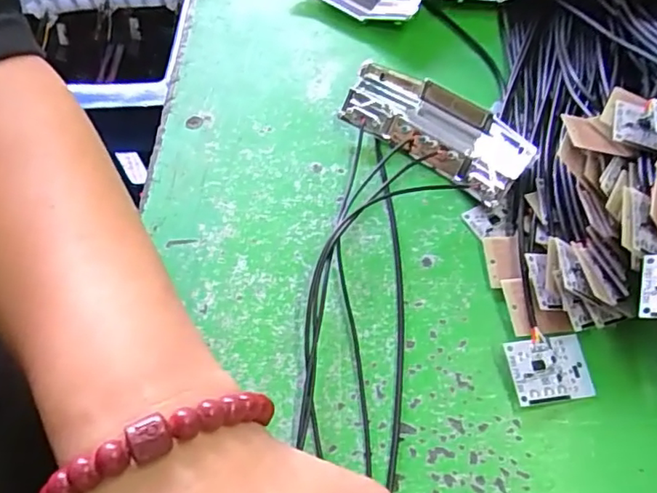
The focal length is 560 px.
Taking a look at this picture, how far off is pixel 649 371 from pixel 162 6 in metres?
0.97

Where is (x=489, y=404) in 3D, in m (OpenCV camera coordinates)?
(0.064, 0.063, 0.223)

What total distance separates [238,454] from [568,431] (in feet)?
0.44

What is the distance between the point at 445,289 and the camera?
0.25 metres

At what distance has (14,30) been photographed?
0.747 ft

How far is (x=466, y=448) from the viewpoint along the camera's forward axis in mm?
215

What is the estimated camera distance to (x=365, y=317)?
246 mm

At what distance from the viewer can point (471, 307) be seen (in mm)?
245

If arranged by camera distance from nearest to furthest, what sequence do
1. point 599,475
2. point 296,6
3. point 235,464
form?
point 235,464, point 599,475, point 296,6

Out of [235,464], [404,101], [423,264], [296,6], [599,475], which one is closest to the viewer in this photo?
[235,464]

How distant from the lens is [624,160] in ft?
0.77

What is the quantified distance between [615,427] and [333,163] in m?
0.17

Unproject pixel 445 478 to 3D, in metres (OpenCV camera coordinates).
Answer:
(0.043, 0.086, 0.210)

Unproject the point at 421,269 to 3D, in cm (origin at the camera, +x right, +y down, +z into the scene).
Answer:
(4.2, 1.0, 25.6)

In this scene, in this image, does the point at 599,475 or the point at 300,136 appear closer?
the point at 599,475

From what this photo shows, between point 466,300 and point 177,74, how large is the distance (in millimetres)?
216

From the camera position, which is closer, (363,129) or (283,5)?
(363,129)

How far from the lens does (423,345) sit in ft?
0.78

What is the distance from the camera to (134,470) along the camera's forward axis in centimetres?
13.8

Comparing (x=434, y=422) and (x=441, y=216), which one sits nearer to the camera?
(x=434, y=422)

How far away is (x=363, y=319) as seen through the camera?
24.6 centimetres

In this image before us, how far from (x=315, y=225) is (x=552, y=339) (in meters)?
0.12

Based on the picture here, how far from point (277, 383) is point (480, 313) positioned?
0.09 meters
